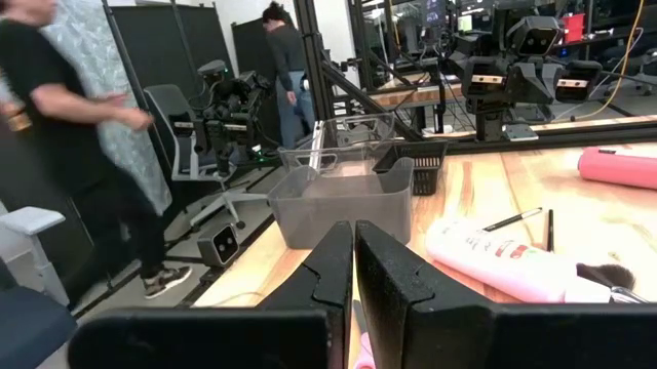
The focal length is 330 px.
**Question:** Would the dark thin brush @ <610, 275> be on the left or right hand side of a person looking over the camera's shoulder?
**Answer:** Right.

**Question:** From the middle of the image, which direction, left or right, should a sideways sweep go so that it meets the bottle @ <532, 275> on its way to the border?
**Answer:** Right.

**Question:** Which edge of the photo, right or left, is the dark thin brush @ <610, 275> farther from?
**Answer:** Left.

**Question:** If the image were rotated a full 360 degrees, which side would the bottle @ <532, 275> be on, right or left?
**Answer:** Right.

